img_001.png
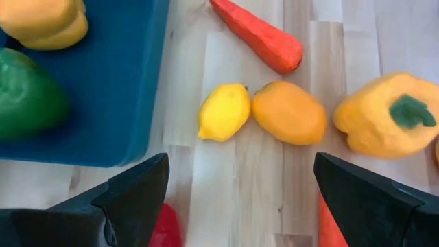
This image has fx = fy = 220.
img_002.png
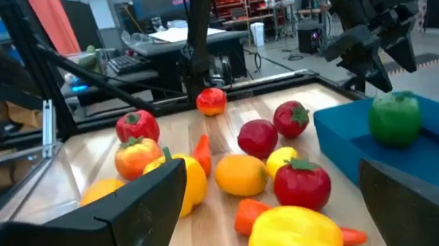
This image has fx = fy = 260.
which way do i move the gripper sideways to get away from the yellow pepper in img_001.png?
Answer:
left
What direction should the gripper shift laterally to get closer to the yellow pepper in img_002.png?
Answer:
right
